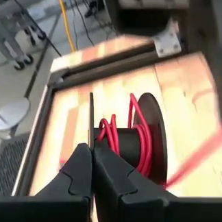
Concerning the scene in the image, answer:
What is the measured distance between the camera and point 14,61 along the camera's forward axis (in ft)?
8.07

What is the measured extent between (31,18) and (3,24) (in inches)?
12.17

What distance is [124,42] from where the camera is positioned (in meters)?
0.66

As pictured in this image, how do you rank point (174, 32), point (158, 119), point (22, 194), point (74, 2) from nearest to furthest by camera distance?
point (158, 119) < point (22, 194) < point (174, 32) < point (74, 2)

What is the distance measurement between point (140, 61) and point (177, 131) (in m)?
0.22

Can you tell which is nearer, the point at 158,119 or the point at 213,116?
the point at 158,119

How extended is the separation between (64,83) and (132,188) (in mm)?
558

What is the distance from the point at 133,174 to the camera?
0.237 ft

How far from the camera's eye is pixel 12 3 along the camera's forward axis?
200.6cm

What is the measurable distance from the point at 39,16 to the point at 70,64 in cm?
196.3

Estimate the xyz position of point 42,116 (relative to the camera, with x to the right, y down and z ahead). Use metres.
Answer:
(-0.170, 0.014, 0.533)

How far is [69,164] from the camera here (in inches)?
2.99

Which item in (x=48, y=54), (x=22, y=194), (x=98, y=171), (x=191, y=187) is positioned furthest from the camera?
(x=48, y=54)

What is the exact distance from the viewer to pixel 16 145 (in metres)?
0.78

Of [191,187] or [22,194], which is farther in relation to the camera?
[22,194]

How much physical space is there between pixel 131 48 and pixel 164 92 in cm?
17.3

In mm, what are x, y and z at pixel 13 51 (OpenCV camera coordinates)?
(-1181, -724, 2534)

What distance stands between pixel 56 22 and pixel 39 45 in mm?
513

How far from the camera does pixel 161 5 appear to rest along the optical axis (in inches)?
5.96

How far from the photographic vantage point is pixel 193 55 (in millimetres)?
527

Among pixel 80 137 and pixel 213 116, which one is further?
pixel 80 137

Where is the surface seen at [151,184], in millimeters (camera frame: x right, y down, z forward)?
(11, 21, 67)

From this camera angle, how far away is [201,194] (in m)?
0.33
